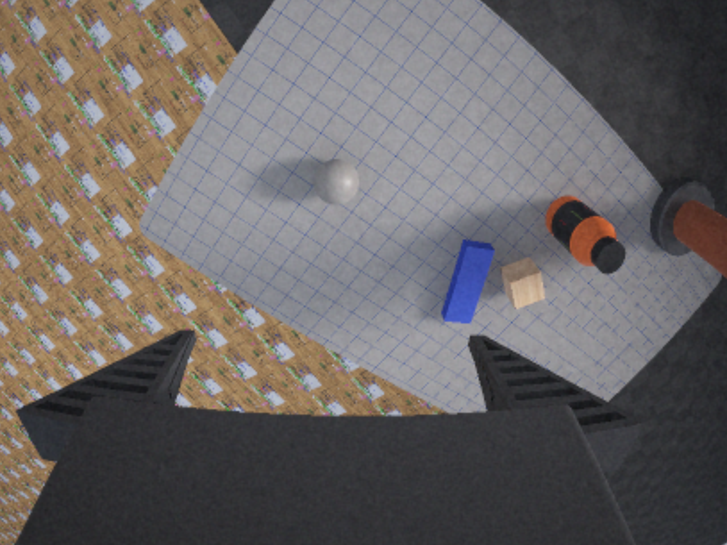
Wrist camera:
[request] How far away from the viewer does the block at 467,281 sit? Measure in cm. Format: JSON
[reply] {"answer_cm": 45.4}
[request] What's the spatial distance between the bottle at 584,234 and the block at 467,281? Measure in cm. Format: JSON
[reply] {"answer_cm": 12.7}
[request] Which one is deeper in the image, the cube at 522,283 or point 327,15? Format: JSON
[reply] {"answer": "cube at 522,283"}
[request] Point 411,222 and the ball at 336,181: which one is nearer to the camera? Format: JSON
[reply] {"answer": "ball at 336,181"}
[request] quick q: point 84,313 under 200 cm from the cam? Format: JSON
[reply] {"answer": true}
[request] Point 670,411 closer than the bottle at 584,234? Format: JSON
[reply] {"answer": false}
